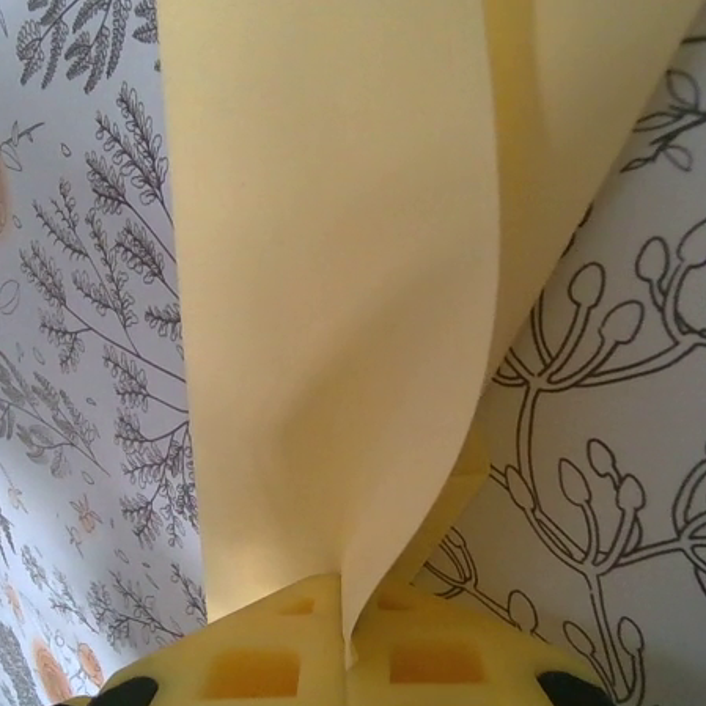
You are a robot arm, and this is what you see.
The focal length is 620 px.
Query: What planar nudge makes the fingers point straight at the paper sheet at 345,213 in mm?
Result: In the plane normal to the approach direction, the tool must move to align with the paper sheet at 345,213 by 0mm left and 58mm up.
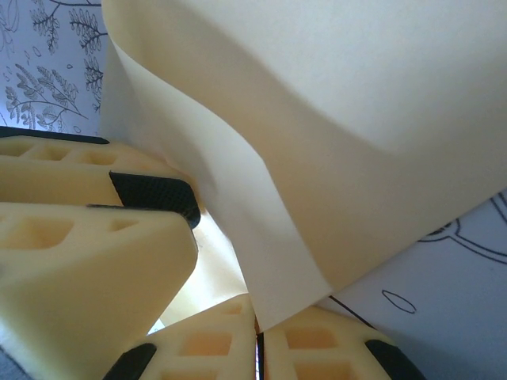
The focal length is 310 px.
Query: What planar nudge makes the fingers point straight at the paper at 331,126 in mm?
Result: In the plane normal to the approach direction, the tool must move to align with the paper at 331,126 by 13mm right and 58mm up.
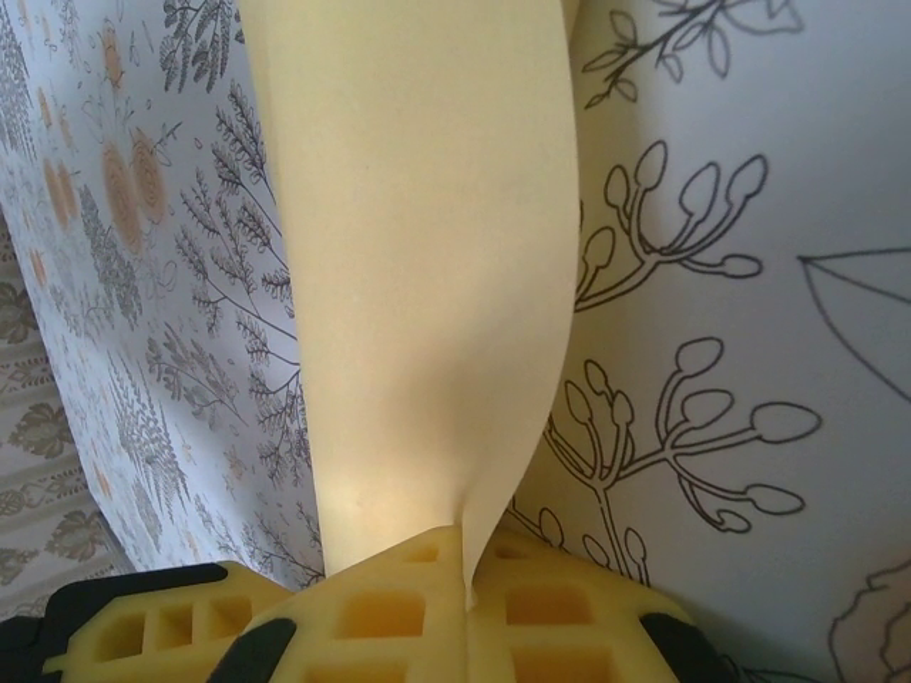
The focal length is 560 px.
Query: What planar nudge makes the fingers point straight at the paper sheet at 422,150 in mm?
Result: In the plane normal to the approach direction, the tool must move to align with the paper sheet at 422,150 by 6mm left and 64mm up.
